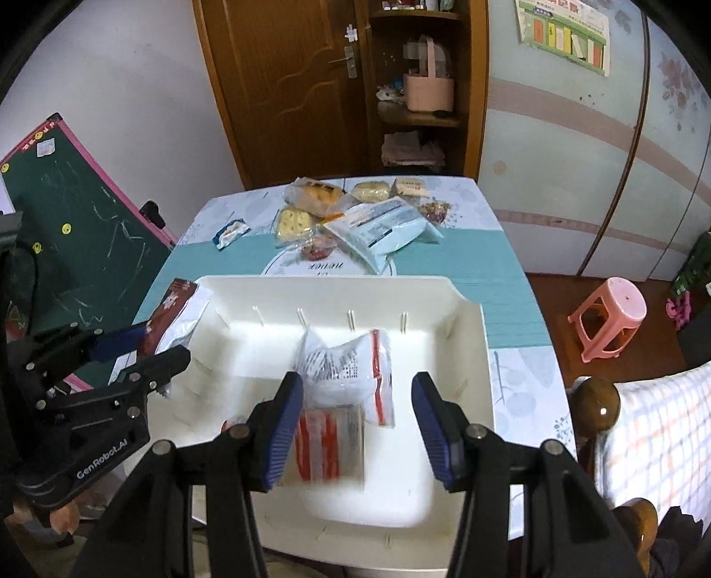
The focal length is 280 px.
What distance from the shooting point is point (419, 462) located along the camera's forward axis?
21.3 centimetres

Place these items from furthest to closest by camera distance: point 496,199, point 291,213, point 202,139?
1. point 202,139
2. point 496,199
3. point 291,213

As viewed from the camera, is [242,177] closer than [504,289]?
No

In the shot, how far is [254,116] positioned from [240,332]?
146.2cm

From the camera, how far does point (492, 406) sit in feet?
0.523

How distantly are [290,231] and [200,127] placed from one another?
1227 mm

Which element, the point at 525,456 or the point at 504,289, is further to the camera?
the point at 504,289

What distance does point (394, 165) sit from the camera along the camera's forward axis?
1.113 m

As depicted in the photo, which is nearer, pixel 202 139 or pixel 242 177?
pixel 202 139

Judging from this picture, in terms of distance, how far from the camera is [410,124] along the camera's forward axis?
81.7 cm

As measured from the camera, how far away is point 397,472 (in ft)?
0.684

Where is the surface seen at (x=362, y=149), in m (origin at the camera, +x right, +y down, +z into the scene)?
(0.036, -0.794, 1.418)

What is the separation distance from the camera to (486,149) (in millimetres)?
773

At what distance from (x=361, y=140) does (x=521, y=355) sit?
1.441 metres

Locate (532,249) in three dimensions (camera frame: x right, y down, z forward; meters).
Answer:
(0.810, -0.196, 1.065)

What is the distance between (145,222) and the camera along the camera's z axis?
0.606m

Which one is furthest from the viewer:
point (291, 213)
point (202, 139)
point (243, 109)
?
point (243, 109)

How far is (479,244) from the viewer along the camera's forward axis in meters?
0.398

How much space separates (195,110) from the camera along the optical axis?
101.0cm

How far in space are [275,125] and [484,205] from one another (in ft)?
4.388

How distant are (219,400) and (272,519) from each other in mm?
147

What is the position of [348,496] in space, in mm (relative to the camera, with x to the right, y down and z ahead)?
(-7, 187, 196)

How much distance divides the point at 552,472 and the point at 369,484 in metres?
0.206
